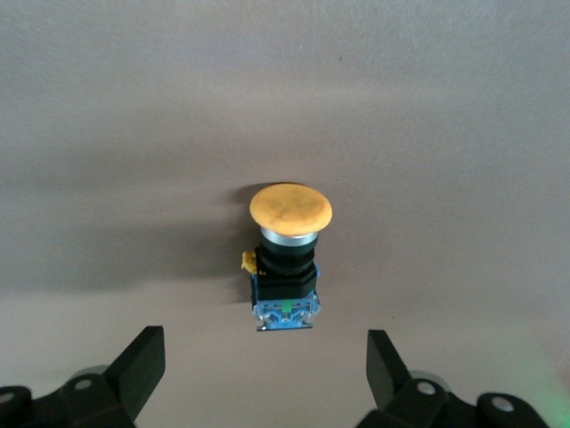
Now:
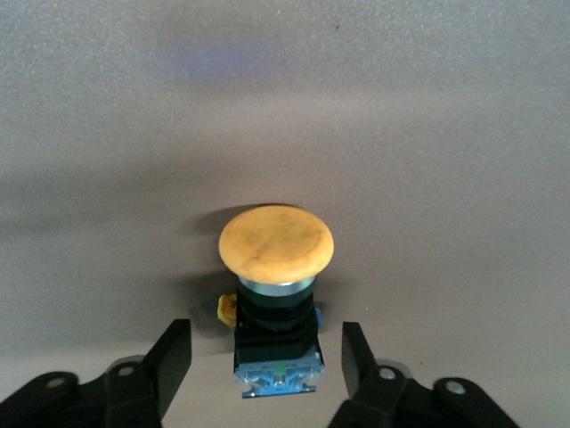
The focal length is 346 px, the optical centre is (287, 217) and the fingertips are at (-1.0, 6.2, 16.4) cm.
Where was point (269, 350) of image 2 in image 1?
[281, 290]
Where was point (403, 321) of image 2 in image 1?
[380, 280]
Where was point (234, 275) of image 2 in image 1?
[259, 232]
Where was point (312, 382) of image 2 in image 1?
[309, 320]
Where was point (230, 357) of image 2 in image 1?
[244, 304]
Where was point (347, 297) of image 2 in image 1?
[337, 258]
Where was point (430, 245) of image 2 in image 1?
[412, 219]
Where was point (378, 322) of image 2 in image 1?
[360, 280]
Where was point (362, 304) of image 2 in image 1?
[349, 265]
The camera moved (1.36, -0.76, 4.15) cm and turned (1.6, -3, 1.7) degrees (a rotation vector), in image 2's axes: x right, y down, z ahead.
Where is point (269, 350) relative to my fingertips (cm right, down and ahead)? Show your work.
Match in image 1: (281, 290)
Lens distortion: small
With the camera's turn undone = (281, 290) rotated by (-1.6, 3, -1.7) degrees = (301, 300)
Shift in y = 300 − 350 = -50 px
Pixels from centre = 300 − 217 = 83 px
Depth = (focal length × move down − pixels from centre × move ahead) ÷ shift = (346 × (-0.76) − 83 × 4.15) ÷ (-50) = (-262.96 − 344.45) ÷ (-50) = -607.41 ÷ (-50) = 12.1 cm
Right of the camera = (x − centre x) × depth ÷ focal length = (269 − 287) × 12.1 ÷ 346 = -0.6 cm
Down from the camera = (y − centre y) × depth ÷ focal length = (350 − 217) × 12.1 ÷ 346 = 4.7 cm
Offset = (right, down, depth) − fingertips = (-0.6, 4.7, 12.1) − (-1.0, 6.2, 16.4) = (0.4, -1.5, -4.3) cm
Between the fingers? no
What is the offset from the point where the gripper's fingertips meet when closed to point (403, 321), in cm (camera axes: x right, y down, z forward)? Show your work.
Match in image 1: (380, 280)
Lens distortion: small
With the camera's turn undone = (380, 280) rotated by (-1.6, 3, -1.7) degrees = (402, 288)
Shift in y = 288 − 321 = -33 px
Pixels from centre = 288 − 217 = 71 px
Depth = (focal length × move down − pixels from centre × move ahead) ÷ shift = (346 × (-0.76) − 71 × 4.15) ÷ (-33) = (-262.96 − 294.65) ÷ (-33) = -557.61 ÷ (-33) = 16.9 cm
Right of the camera = (x − centre x) × depth ÷ focal length = (403 − 287) × 16.9 ÷ 346 = 5.7 cm
Down from the camera = (y − centre y) × depth ÷ focal length = (321 − 217) × 16.9 ÷ 346 = 5.1 cm
Offset = (right, down, depth) − fingertips = (5.7, 5.1, 16.9) − (-1.0, 6.2, 16.4) = (6.7, -1.1, 0.5) cm
Between the fingers? no
